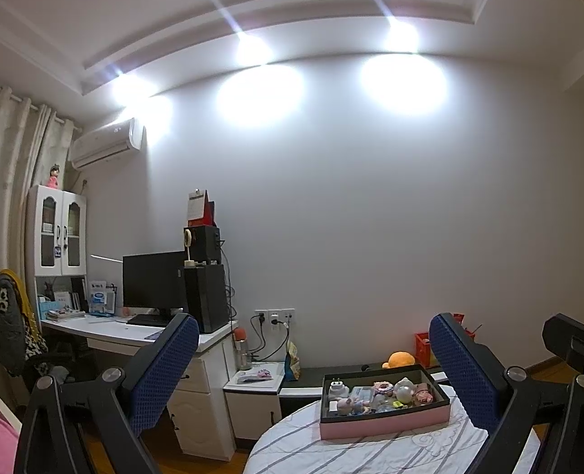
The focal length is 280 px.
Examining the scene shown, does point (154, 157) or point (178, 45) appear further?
point (154, 157)

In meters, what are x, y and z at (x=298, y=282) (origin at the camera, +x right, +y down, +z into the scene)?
(0.038, 0.272, 1.659)

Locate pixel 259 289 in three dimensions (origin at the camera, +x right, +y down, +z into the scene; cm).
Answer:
(-20.4, 32.3, 169.3)

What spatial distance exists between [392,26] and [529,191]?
5.088ft

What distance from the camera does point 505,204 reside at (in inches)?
58.85

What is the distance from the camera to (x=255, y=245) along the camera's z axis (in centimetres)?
171.8

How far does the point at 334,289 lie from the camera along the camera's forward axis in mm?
1624

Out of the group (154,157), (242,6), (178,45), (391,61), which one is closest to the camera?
(242,6)

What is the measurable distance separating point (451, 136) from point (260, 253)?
4.921ft

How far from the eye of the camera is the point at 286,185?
5.645 ft

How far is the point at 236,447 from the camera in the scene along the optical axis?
4.096ft

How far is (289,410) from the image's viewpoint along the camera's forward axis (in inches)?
49.02

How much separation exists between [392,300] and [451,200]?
0.747m

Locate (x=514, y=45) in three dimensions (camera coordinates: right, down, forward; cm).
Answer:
(176.0, -156.5, 127.9)

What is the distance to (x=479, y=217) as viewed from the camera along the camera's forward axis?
1522 millimetres

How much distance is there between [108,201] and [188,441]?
6.194 ft

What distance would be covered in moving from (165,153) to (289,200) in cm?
105.5

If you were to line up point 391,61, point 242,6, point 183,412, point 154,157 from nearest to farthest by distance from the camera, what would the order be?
1. point 183,412
2. point 242,6
3. point 391,61
4. point 154,157

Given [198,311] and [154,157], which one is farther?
[154,157]

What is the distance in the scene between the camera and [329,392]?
0.623 m

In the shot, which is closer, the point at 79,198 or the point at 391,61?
the point at 391,61

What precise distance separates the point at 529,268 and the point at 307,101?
1.981m

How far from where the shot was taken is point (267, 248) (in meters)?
1.704
